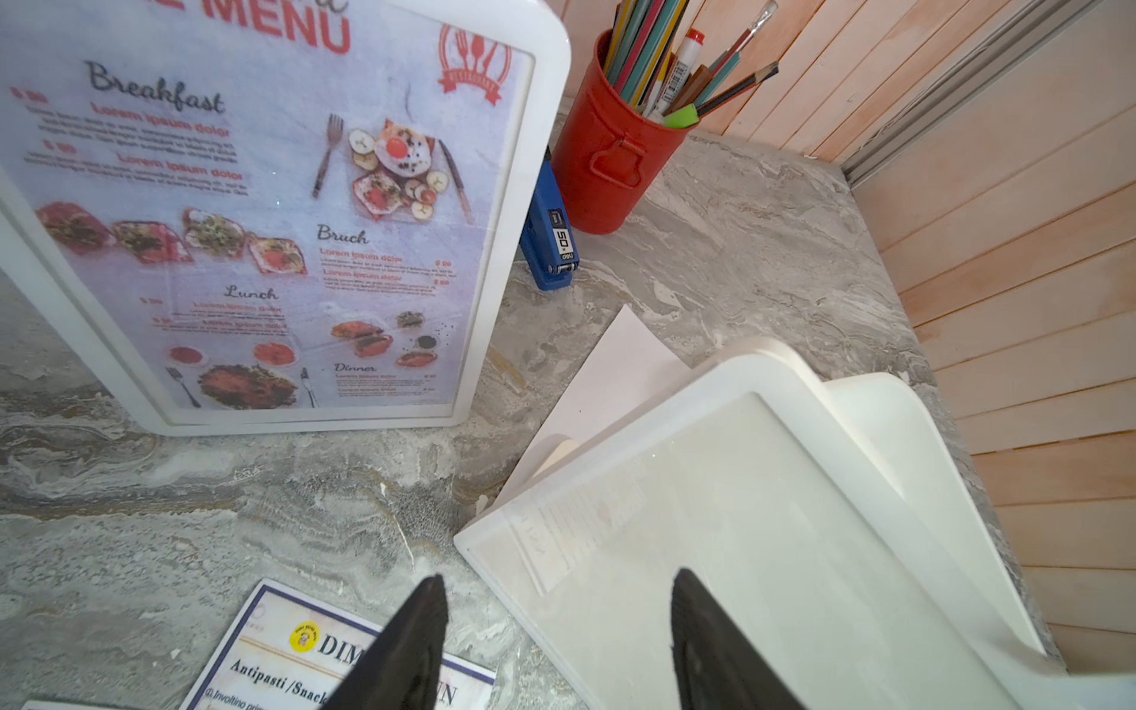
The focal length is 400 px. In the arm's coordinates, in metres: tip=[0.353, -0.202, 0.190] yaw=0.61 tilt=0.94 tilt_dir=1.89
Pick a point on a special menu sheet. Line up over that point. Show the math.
Special menu sheet: at (254, 158)
Going straight down, the gripper lands at: (454, 566)
Offset right in the image ≈ -0.092 m
Offset up in the image ≈ 0.109 m
Image right, in the arm's axes = (cos(yaw), sin(yaw)) = (cos(0.61), sin(0.61)) = (0.820, 0.573)
Image up, in the arm's axes = (-sin(yaw), cos(yaw)) = (-0.573, 0.820)
Move = offset right × image right + offset up × image up = -0.092 × (0.820, 0.573) + 0.109 × (-0.573, 0.820) = (-0.138, 0.037) m
Target = tip + move = (0.353, -0.202) + (-0.138, 0.037) = (0.215, -0.165) m
Distance to move = √((-0.138)² + 0.037²) = 0.143 m
Lined up already (within 0.02 m)? 0.143 ≥ 0.02, so no
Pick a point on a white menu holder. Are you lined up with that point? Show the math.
White menu holder: at (822, 523)
Going straight down, the gripper lands at: (454, 566)
Offset right in the image ≈ 0.062 m
Offset up in the image ≈ 0.013 m
Image right, in the arm's axes = (cos(yaw), sin(yaw)) = (cos(0.61), sin(0.61)) = (0.820, 0.573)
Image up, in the arm's axes = (-sin(yaw), cos(yaw)) = (-0.573, 0.820)
Move = offset right × image right + offset up × image up = 0.062 × (0.820, 0.573) + 0.013 × (-0.573, 0.820) = (0.043, 0.046) m
Target = tip + move = (0.353, -0.202) + (0.043, 0.046) = (0.396, -0.156) m
Distance to move = √(0.043² + 0.046²) = 0.063 m
Lined up (within 0.02 m)? 0.063 ≥ 0.02, so no
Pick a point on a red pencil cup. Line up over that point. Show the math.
Red pencil cup: at (613, 151)
Going straight down, the gripper lands at: (454, 566)
Offset right in the image ≈ 0.079 m
Offset up in the image ≈ 0.263 m
Image right, in the arm's axes = (cos(yaw), sin(yaw)) = (cos(0.61), sin(0.61)) = (0.820, 0.573)
Image up, in the arm's axes = (-sin(yaw), cos(yaw)) = (-0.573, 0.820)
Move = offset right × image right + offset up × image up = 0.079 × (0.820, 0.573) + 0.263 × (-0.573, 0.820) = (-0.086, 0.261) m
Target = tip + move = (0.353, -0.202) + (-0.086, 0.261) = (0.267, 0.059) m
Distance to move = √((-0.086)² + 0.261²) = 0.275 m
Lined up already (within 0.02 m)? 0.275 ≥ 0.02, so no
